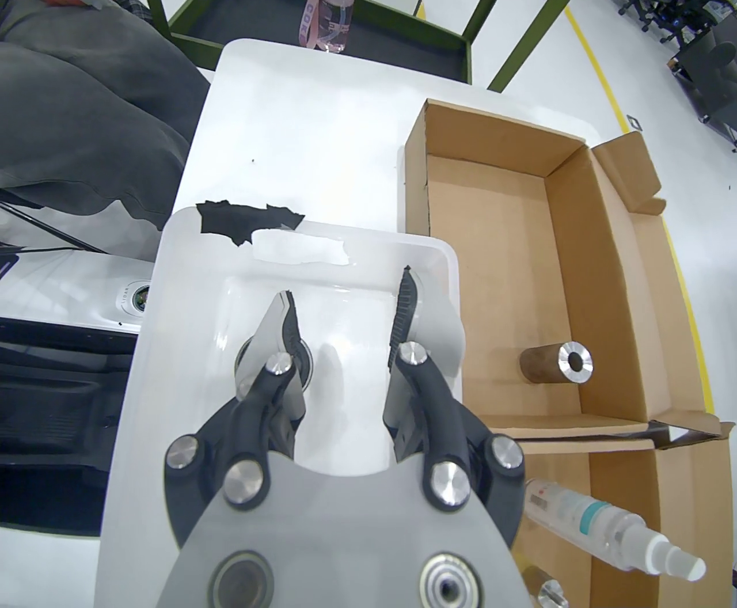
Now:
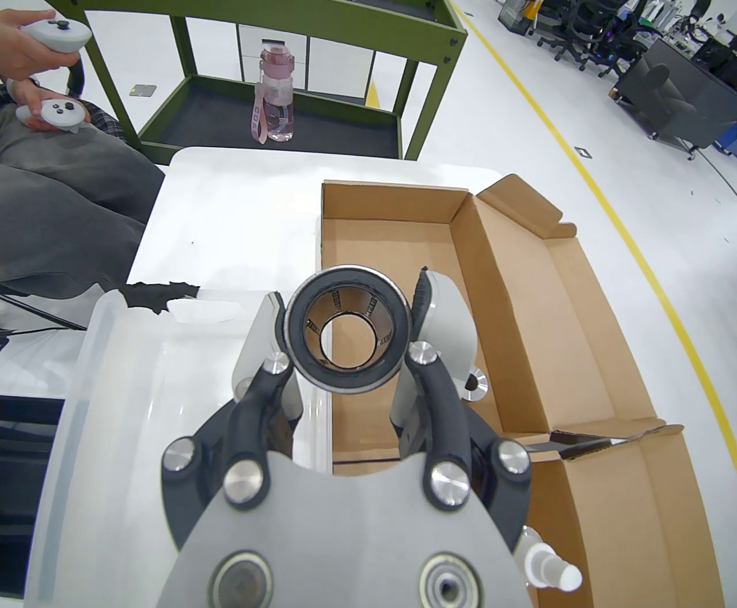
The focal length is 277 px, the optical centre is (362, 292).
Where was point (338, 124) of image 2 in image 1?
[396, 41]
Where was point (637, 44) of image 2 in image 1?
[706, 14]
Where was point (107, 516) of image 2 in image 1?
hidden
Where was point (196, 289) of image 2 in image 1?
[299, 218]
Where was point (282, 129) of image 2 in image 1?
[335, 37]
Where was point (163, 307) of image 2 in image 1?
[247, 237]
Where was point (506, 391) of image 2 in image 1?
[601, 375]
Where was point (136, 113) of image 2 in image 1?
hidden
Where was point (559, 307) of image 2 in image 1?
[644, 289]
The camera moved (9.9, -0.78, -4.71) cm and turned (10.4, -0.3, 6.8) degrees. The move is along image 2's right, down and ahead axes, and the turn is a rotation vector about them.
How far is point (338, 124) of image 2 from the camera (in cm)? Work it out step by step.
Match in image 1: (396, 41)
Lens distortion: too large to triangulate
Depth by eye ≈ 83.1 cm
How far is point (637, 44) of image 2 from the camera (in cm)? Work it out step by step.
Match in image 1: (706, 14)
Lens distortion: too large to triangulate
Depth by eye ≈ 248.3 cm
